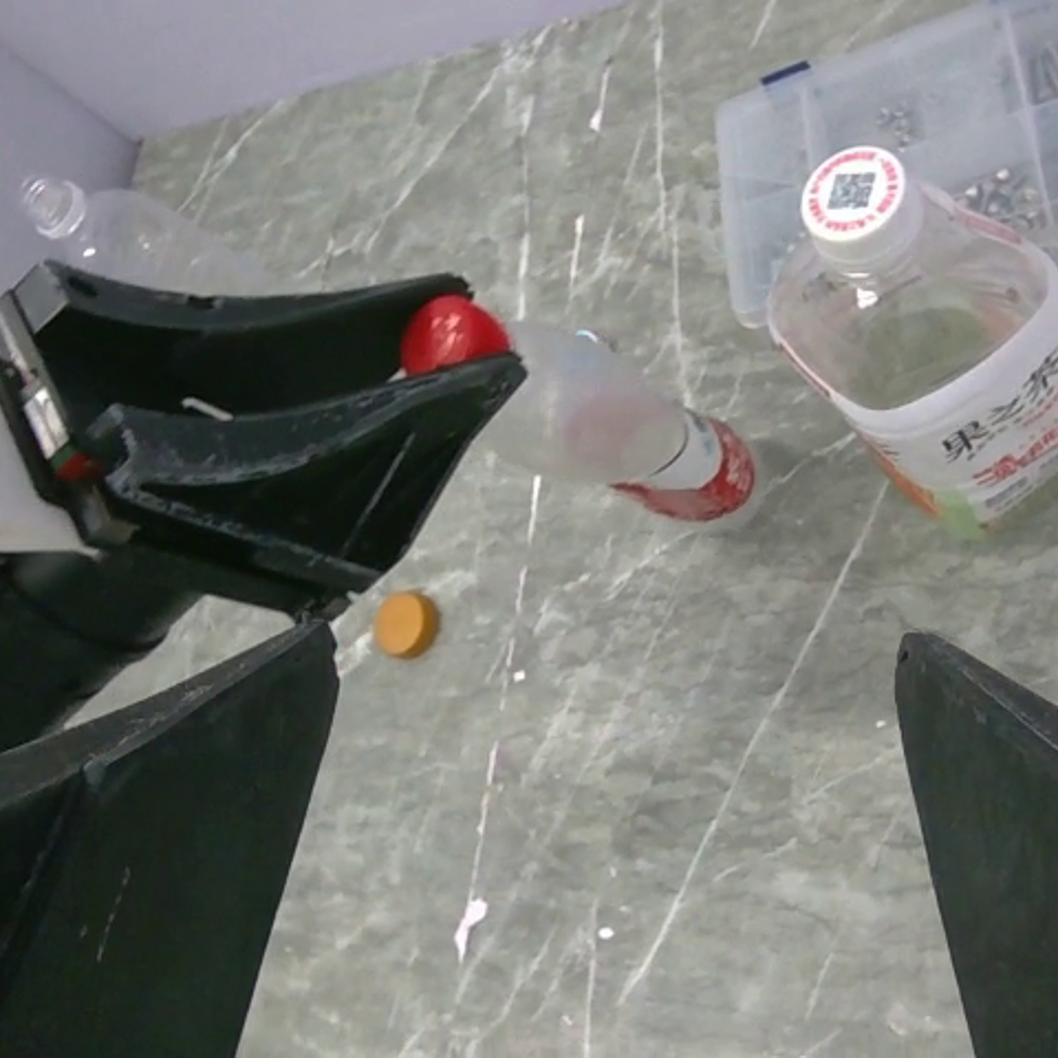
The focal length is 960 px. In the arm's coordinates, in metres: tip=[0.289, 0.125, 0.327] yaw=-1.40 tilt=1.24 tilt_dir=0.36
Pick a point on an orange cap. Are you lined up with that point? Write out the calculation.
Orange cap: at (406, 627)
Going straight down, the gripper lands at: (984, 770)
Offset right in the image ≈ -0.319 m
Offset up in the image ≈ 0.091 m
Image right, in the arm's axes = (cos(yaw), sin(yaw)) = (cos(-1.40), sin(-1.40)) = (0.170, -0.985)
Image up, in the arm's axes = (-sin(yaw), cos(yaw)) = (0.985, 0.170)
Move = offset right × image right + offset up × image up = -0.319 × (0.170, -0.985) + 0.091 × (0.985, 0.170) = (0.035, 0.330) m
Goal = tip + move = (0.289, 0.125) + (0.035, 0.330) = (0.324, 0.455) m
Length of the move = √(0.035² + 0.330²) = 0.332 m
Lined up (within 0.02 m)? 0.332 ≥ 0.02, so no
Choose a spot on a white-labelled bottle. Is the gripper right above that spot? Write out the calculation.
White-labelled bottle: at (920, 307)
Going straight down, the gripper lands at: (984, 770)
Offset right in the image ≈ 0.027 m (measured parallel to the ground, though from here the point appears left of the landing spot)
Offset up in the image ≈ 0.118 m
Image right, in the arm's axes = (cos(yaw), sin(yaw)) = (cos(-1.40), sin(-1.40)) = (0.170, -0.985)
Image up, in the arm's axes = (-sin(yaw), cos(yaw)) = (0.985, 0.170)
Move = offset right × image right + offset up × image up = 0.027 × (0.170, -0.985) + 0.118 × (0.985, 0.170) = (0.121, -0.007) m
Goal = tip + move = (0.289, 0.125) + (0.121, -0.007) = (0.410, 0.118) m
Length of the move = √(0.121² + (-0.007)²) = 0.121 m
Lined up (within 0.02 m)? 0.121 ≥ 0.02, so no
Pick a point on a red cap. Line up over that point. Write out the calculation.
Red cap: at (452, 336)
Going straight down, the gripper lands at: (984, 770)
Offset right in the image ≈ -0.101 m
Offset up in the image ≈ 0.116 m
Image right, in the arm's axes = (cos(yaw), sin(yaw)) = (cos(-1.40), sin(-1.40)) = (0.170, -0.985)
Image up, in the arm's axes = (-sin(yaw), cos(yaw)) = (0.985, 0.170)
Move = offset right × image right + offset up × image up = -0.101 × (0.170, -0.985) + 0.116 × (0.985, 0.170) = (0.097, 0.119) m
Goal = tip + move = (0.289, 0.125) + (0.097, 0.119) = (0.386, 0.244) m
Length of the move = √(0.097² + 0.119²) = 0.154 m
Lined up before the move (within 0.02 m)? 0.154 ≥ 0.02, so no
